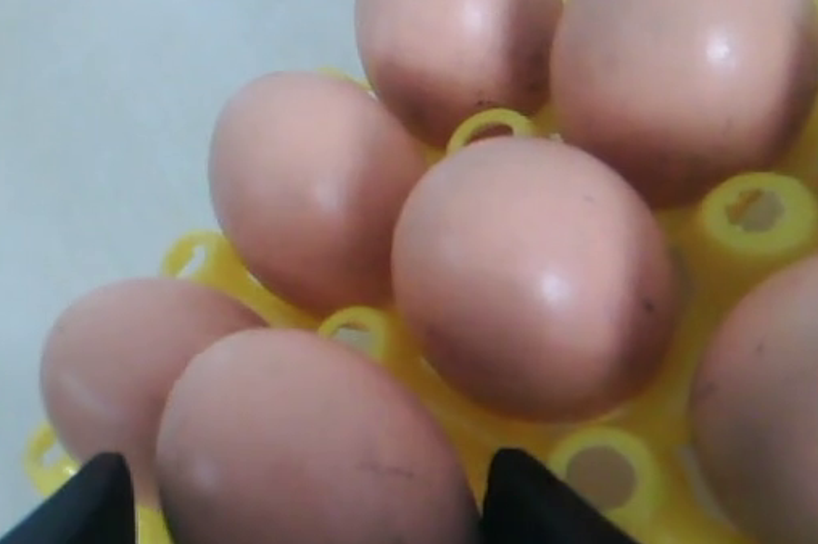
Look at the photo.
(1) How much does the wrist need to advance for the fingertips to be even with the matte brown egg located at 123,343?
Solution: 0.025m
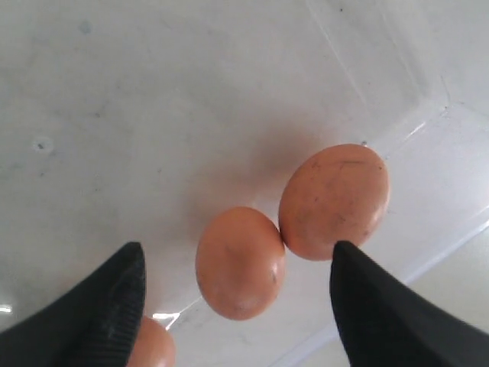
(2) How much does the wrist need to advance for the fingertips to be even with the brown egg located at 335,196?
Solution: 0.033m
